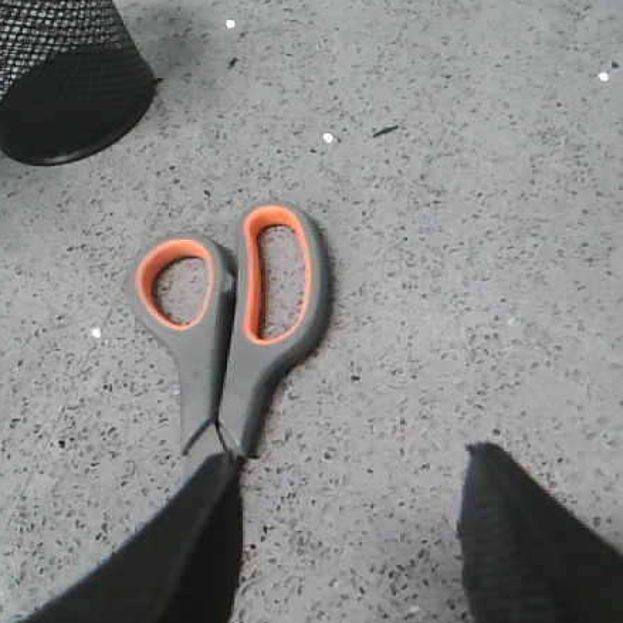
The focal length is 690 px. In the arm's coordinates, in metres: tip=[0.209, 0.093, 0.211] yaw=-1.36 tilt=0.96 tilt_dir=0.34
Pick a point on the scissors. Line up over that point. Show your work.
Scissors: pixel (232, 368)
Spot straight below the gripper: (431, 615)
Error right in the image ≈ -0.061 m
Error up in the image ≈ 0.083 m
Image right, in the arm's axes = (cos(yaw), sin(yaw)) = (cos(-1.36), sin(-1.36)) = (0.209, -0.978)
Image up, in the arm's axes = (-sin(yaw), cos(yaw)) = (0.978, 0.209)
Move = error right × image right + error up × image up = -0.061 × (0.209, -0.978) + 0.083 × (0.978, 0.209) = (0.068, 0.077) m
Goal = tip + move = (0.209, 0.093) + (0.068, 0.077) = (0.277, 0.170) m
Length of the move = √(0.068² + 0.077²) = 0.103 m
Lined up to begin with (within 0.02 m)? 0.103 ≥ 0.02, so no
